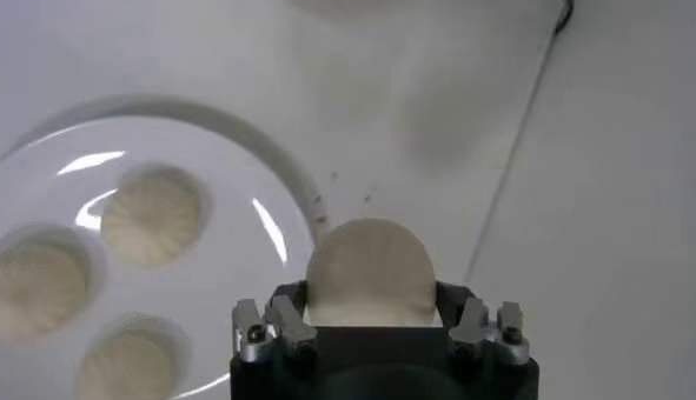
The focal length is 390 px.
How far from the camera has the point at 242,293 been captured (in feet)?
1.299

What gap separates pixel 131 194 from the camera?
1.189 ft

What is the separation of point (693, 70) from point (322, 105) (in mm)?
322

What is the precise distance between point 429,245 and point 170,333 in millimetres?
291

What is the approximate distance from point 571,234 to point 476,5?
11.14 inches

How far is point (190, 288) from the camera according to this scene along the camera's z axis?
0.385m

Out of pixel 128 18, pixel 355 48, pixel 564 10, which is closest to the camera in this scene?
pixel 128 18

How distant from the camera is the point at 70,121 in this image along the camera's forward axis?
355 mm

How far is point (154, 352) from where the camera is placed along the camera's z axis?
0.374 m

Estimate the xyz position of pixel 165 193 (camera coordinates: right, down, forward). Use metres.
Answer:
(-0.172, -0.006, 0.369)

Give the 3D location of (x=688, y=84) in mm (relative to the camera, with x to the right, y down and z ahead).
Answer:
(271, -92, 306)

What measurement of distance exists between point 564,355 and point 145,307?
1.246 feet

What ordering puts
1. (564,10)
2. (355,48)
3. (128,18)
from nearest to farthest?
1. (128,18)
2. (355,48)
3. (564,10)

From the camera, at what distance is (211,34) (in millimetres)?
382

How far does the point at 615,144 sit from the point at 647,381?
0.657 ft

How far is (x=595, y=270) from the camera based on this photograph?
1.053ft

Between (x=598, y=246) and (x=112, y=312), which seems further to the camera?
(x=112, y=312)

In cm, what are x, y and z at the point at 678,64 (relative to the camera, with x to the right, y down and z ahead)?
(27.6, -11.3, 32.0)

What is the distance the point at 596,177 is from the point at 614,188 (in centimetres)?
2.5

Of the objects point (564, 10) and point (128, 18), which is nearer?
point (128, 18)

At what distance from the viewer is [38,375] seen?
354 millimetres

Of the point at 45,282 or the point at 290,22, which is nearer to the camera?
the point at 45,282

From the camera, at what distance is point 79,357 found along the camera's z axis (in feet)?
1.192
